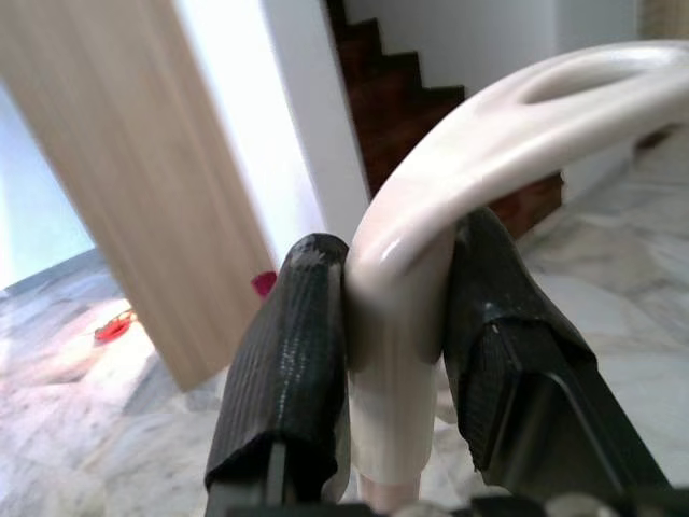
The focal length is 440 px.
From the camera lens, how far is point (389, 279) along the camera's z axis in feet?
0.229

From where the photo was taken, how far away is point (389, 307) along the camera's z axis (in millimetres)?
73

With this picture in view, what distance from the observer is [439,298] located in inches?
2.90

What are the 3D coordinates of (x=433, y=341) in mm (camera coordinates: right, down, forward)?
(16, 17, 80)

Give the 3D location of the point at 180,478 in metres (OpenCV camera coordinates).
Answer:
(-0.407, 0.561, 1.069)

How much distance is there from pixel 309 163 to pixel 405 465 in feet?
2.922

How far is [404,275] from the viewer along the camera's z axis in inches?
2.71

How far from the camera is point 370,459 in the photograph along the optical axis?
4.07 inches

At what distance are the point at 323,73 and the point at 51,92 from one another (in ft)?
2.052

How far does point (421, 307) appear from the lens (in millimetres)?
73

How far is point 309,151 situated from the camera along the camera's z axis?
3.125ft

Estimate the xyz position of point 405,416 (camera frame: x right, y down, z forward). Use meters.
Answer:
(0.013, 0.036, 0.095)

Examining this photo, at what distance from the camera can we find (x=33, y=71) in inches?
37.95

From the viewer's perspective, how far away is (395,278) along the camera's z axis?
0.227 ft
